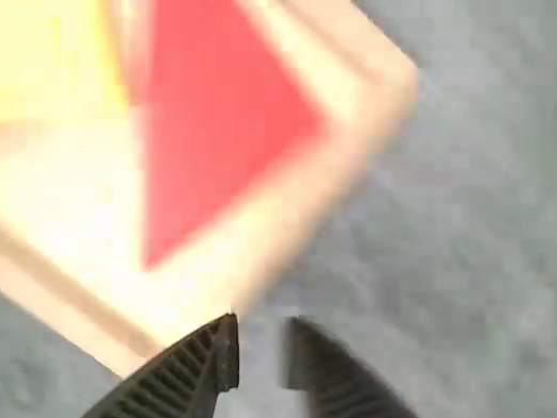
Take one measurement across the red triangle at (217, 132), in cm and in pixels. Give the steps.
Actual size ≈ 5.0 cm
Edges: (145, 133), (320, 132)
Size in the image = √((320 - 145)² + (133 - 132)²) = 175 px
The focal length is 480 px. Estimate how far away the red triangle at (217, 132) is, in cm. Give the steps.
Depth = focal length × actual size / size in the image = 480 × 5.0 / 175 = 13.7 cm
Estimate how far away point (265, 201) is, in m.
0.142
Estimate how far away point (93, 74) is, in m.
0.132
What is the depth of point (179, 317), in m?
0.150
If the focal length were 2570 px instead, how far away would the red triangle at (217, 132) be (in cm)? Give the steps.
Depth = focal length × actual size / size in the image = 2570 × 5.0 / 175 = 73.4 cm
